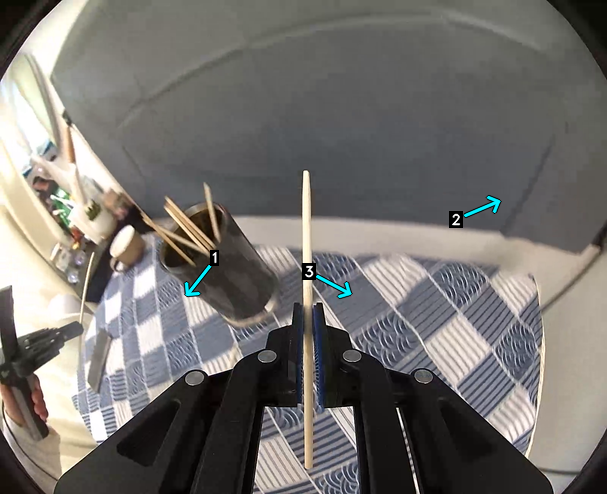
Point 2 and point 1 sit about 559 mm from each other.
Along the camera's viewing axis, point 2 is 243 mm out.
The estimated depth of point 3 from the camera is 331 mm.
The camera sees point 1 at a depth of 412 mm.
